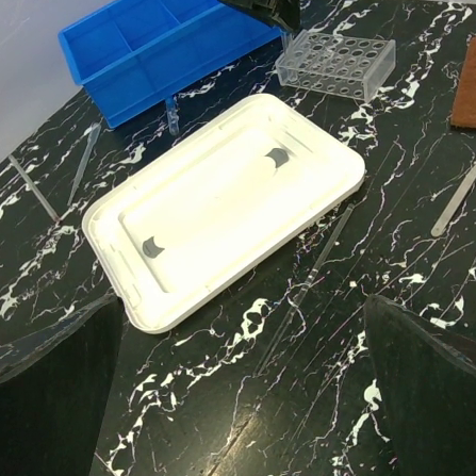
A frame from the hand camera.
Hey, could you tell me where the white lid sits relative to the gripper camera? Give me x, y, z in cm, with the axes defined as x forward, y right, z up.
(47.9, -6.5, 3.6)
